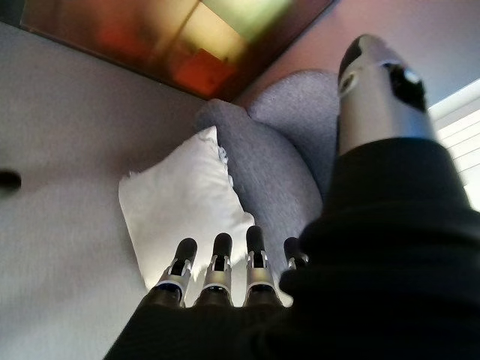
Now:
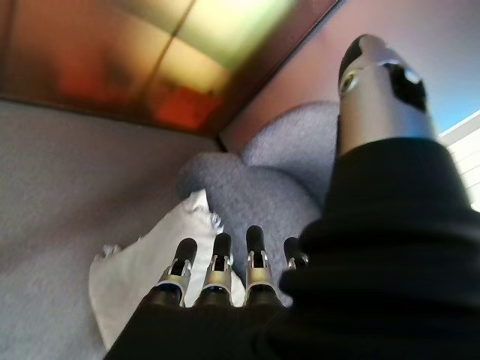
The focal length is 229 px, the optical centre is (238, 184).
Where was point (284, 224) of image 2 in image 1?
[277, 167]
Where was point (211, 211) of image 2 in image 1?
[219, 145]
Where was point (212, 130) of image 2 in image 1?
[223, 98]
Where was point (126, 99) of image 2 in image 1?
[151, 55]
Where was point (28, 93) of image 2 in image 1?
[72, 38]
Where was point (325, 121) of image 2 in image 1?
[322, 89]
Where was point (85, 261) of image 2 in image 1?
[116, 177]
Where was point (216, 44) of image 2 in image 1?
[235, 13]
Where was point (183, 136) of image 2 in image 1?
[197, 98]
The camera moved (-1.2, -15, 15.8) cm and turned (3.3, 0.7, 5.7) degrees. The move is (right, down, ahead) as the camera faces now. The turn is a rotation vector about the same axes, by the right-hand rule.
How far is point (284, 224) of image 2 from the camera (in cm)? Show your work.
Same point in image 1: (277, 167)
Lens distortion: small
Without the rotation = (277, 167) rotated by (-3.3, -0.7, -5.7) degrees = (273, 177)
Shift in y = 177 - 224 = -47 px
Pixels from centre = 177 - 184 = -7 px
Depth = (focal length × move down - pixels from centre × move ahead) / shift = (229 × (-15) - (-7) × 15.8) / (-47) = (-3435 - (-110.6)) / (-47) = -3324.4 / (-47) = 70.7 cm
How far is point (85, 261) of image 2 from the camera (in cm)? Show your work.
Same point in image 1: (116, 177)
Lens distortion: small
Without the rotation = (116, 177) rotated by (-3.3, -0.7, -5.7) degrees = (113, 203)
Shift in y = 203 - 261 = -58 px
Pixels from centre = 203 - 184 = 19 px
Depth = (focal length × move down - pixels from centre × move ahead) / shift = (229 × (-15) - 19 × 15.8) / (-58) = (-3435 - 300.2) / (-58) = -3735.2 / (-58) = 64.4 cm
